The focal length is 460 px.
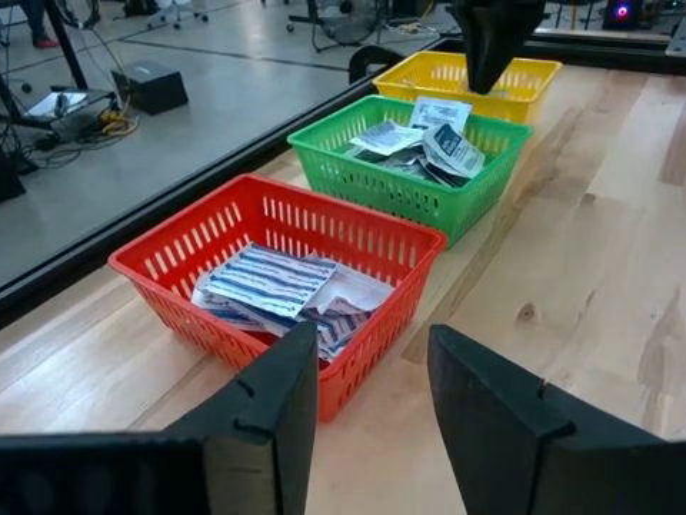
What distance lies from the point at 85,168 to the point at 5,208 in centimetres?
42.7

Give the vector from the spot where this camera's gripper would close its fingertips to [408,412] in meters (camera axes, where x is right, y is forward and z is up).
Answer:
(0.025, 0.123, -0.058)

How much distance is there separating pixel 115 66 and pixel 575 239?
3.816m

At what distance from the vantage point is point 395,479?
20.6 cm

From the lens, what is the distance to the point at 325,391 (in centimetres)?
19.8

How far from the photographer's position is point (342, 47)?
12.302 ft

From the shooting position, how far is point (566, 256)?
0.317 m

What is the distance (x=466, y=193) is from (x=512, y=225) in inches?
2.76

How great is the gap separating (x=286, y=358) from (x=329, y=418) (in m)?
0.156

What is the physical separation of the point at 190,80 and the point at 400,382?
369.3 centimetres

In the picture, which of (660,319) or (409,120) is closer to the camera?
(660,319)

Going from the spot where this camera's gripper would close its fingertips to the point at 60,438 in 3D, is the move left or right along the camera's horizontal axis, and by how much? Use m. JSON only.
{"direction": "left", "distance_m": 0.030}

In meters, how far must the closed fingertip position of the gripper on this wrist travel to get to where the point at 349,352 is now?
0.092

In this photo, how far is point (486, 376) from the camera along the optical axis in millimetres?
78

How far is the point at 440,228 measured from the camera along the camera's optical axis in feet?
1.048

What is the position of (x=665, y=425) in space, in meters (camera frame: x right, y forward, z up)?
(0.151, 0.217, -0.079)

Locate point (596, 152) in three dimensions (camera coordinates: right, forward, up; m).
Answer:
(0.236, 0.433, 0.098)

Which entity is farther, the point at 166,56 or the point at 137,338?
the point at 166,56

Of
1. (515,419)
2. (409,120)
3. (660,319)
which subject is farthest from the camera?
(409,120)

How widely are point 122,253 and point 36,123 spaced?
2964 millimetres

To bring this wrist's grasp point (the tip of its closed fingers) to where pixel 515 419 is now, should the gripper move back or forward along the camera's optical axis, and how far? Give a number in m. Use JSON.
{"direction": "back", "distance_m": 0.043}

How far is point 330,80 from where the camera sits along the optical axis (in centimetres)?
321.2

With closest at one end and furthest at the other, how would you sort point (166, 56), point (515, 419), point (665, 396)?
point (515, 419) < point (665, 396) < point (166, 56)

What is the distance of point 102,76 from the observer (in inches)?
127.68

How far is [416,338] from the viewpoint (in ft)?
0.884

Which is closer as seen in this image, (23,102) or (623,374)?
(623,374)

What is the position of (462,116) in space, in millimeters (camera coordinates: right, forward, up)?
(93, 365, 110)
